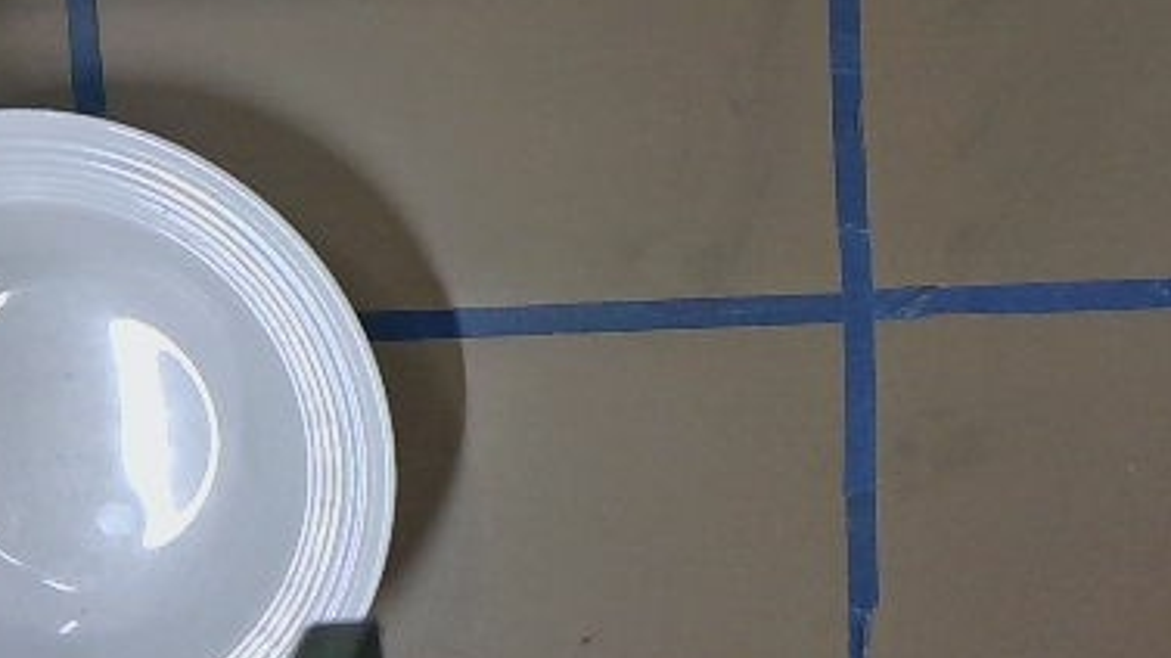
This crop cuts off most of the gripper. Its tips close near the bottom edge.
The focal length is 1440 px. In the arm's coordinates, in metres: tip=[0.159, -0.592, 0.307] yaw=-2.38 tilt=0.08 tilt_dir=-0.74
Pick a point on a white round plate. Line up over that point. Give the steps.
White round plate: at (35, 448)
Going straight down, the gripper lands at: (755, 270)
Error right in the picture ≈ -0.238 m
Error up in the picture ≈ -0.054 m
Picture right, in the arm's axes = (cos(yaw), sin(yaw)) = (cos(-2.38), sin(-2.38)) = (-0.724, -0.690)
Picture up, in the arm's axes = (-sin(yaw), cos(yaw)) = (0.690, -0.724)
Move = error right · picture right + error up · picture up = -0.238 · (-0.724, -0.690) + (-0.054) · (0.690, -0.724) = (0.135, 0.203) m
New position = tip + move = (0.159, -0.592) + (0.135, 0.203) = (0.294, -0.389) m
Distance to move = √(0.135² + 0.203²) = 0.244 m
Lined up before moving (within 0.02 m)? 0.244 ≥ 0.02, so no
